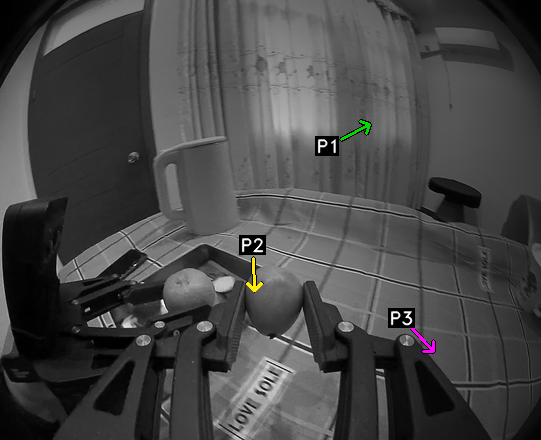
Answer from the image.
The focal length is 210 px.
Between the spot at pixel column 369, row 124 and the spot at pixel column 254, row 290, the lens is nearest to the spot at pixel column 254, row 290.
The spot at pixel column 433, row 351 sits 6.3 in from the camera.
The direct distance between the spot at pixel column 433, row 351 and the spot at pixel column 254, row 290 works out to 9.1 in.
